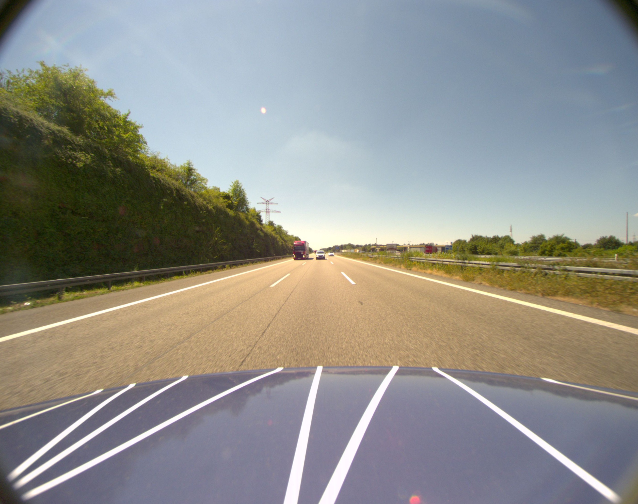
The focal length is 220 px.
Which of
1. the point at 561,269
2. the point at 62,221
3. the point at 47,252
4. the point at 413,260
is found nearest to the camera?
the point at 561,269

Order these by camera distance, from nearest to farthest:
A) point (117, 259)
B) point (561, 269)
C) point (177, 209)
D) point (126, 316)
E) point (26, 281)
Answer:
point (126, 316)
point (561, 269)
point (26, 281)
point (117, 259)
point (177, 209)

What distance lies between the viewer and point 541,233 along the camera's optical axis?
258 ft

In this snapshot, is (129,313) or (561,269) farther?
(561,269)

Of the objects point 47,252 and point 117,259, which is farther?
point 117,259

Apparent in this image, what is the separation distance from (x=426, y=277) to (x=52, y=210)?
19359 millimetres

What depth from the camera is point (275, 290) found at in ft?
32.9

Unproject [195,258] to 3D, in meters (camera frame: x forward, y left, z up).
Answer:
(22.12, 12.31, -0.35)

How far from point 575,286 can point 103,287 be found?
19396mm

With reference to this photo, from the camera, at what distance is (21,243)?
31.9 ft

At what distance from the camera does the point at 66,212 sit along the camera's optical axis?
11.7m

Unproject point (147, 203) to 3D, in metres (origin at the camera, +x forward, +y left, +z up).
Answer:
(16.95, 13.06, 3.85)

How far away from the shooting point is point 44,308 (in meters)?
7.40

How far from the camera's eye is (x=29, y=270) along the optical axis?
375 inches

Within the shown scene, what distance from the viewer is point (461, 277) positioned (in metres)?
11.2

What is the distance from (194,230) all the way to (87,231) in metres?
10.7

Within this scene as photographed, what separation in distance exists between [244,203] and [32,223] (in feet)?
129

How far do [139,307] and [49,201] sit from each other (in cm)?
924

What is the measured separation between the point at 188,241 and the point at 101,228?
8.67 meters

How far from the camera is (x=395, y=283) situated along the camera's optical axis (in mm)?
10330

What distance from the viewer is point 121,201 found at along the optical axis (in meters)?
15.0

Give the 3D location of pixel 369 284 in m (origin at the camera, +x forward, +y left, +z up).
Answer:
(10.47, -2.31, -1.41)

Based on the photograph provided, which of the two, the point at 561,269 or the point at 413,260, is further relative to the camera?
the point at 413,260
